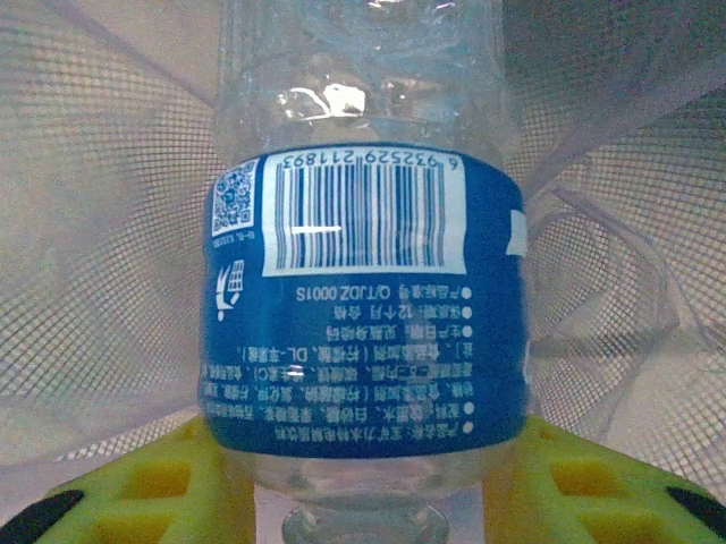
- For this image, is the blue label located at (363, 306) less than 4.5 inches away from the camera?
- yep
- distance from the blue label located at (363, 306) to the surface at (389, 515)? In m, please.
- approximately 0.038 meters
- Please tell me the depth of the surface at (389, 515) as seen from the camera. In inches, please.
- approximately 3.0 inches
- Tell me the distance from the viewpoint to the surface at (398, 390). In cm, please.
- approximately 6.8 centimeters
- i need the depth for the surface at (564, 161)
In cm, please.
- approximately 19.4 centimeters
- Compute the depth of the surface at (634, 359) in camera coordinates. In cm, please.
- approximately 17.8 centimeters
